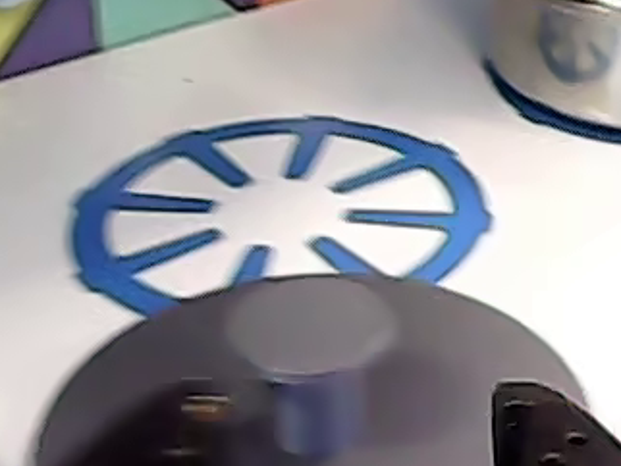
Operator: Say which is nearer to the lens: point column 419, row 39 or point column 539, row 207. Answer in a sentence.
Robot: That would be point column 539, row 207.
Operator: Would you say point column 529, row 230 is behind the small central knob @ column 309, row 359, depth-wise, from the camera's view? True or false?
Robot: True
Operator: What's the camera's distance to point column 37, row 409? Roughly is fine. Answer in a sentence.
Robot: That's 236 millimetres.
Operator: Depth of point column 604, row 131 from the viewer? Roughly is fine. Tell me briefly.
Robot: Roughly 321 millimetres.
Operator: depth from camera for point column 317, row 251
Roughly is fine. Answer in a sentence.
Robot: I'd say 279 millimetres.
Operator: Estimate depth: point column 594, row 153. Roughly is fine. Tell me briefly.
Robot: Maybe 312 millimetres.
Operator: Please estimate how far point column 604, row 131 lies from point column 529, row 230. Roughly is fine. Tell me briefly.
Robot: Roughly 54 millimetres.
